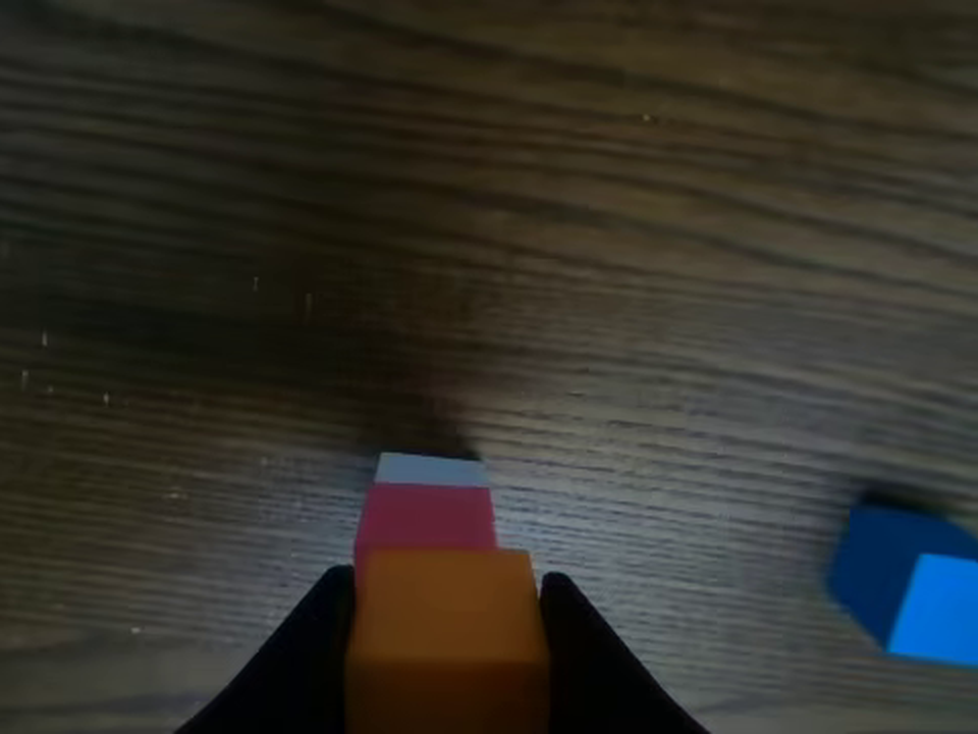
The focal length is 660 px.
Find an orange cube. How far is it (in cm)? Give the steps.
Location: (447, 655)
Edges: (351, 641), (545, 641)
Size in pixels = 545 - 351 = 194 px
Physical size ≈ 2.4 cm
Depth = focal length · physical size / size in pixels = 660 · 2.4 / 194 = 8.2 cm
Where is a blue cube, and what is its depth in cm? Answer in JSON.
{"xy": [932, 590], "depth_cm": 14.7}
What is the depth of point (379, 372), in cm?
16.3
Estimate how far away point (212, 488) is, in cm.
16.9
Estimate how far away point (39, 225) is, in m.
0.155
